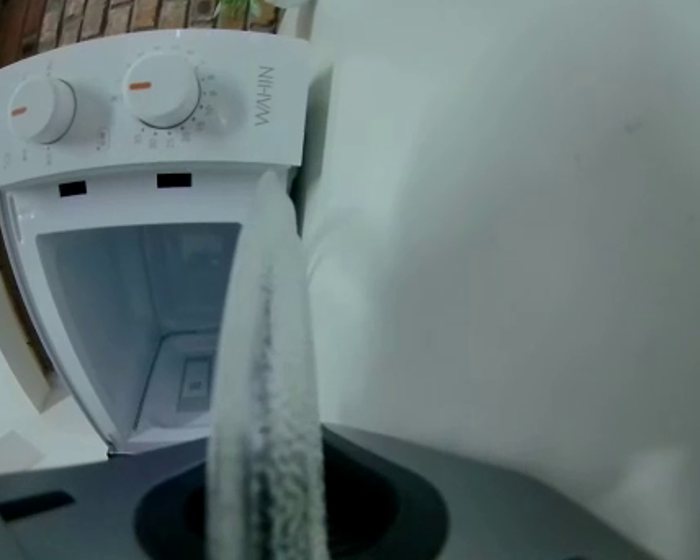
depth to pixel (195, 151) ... 114 millimeters
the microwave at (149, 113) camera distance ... 85 millimeters
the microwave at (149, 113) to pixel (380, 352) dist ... 164 millimeters
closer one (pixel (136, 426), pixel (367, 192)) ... pixel (367, 192)
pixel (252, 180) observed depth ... 164 millimeters
